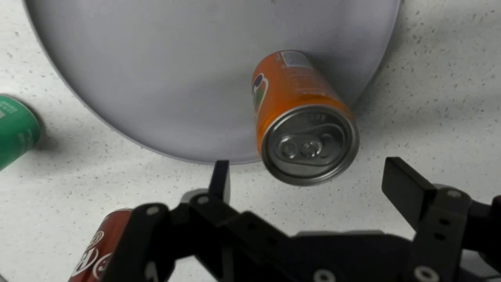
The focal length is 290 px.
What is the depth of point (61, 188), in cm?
30.0
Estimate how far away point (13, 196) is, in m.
0.303
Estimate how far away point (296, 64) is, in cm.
19.3
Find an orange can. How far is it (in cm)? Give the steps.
Pixel: (307, 131)
Opposite edges: (256, 137), (339, 98)
Span in pixels = √((339 − 256)² + (137 − 98)²) = 92 px
Actual span ≈ 4.9 cm
Distance = focal length × actual span ÷ span in pixels = 290 × 4.9 ÷ 92 = 15.4 cm
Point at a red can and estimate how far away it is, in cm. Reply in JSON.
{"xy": [91, 265], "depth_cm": 25.1}
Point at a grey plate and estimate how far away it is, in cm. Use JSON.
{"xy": [155, 59], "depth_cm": 23.1}
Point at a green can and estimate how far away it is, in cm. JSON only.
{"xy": [20, 125], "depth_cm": 23.7}
